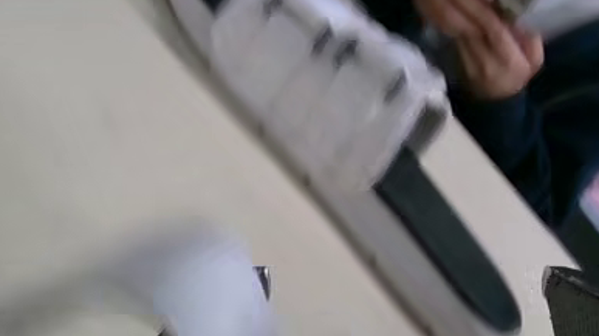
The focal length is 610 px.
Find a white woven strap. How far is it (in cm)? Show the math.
Position in the image: (339, 89)
Edges: (266, 128), (377, 25)
Apparent span = sqrt((377 - 266)**2 + (128 - 25)**2) = 151 px
Actual span ~ 7.4 cm
Distance = focal length * actual span / apparent span = 610 * 7.4 / 151 = 29.9 cm
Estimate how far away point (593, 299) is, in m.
0.083
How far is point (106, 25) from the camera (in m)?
0.257
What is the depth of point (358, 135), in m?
0.291
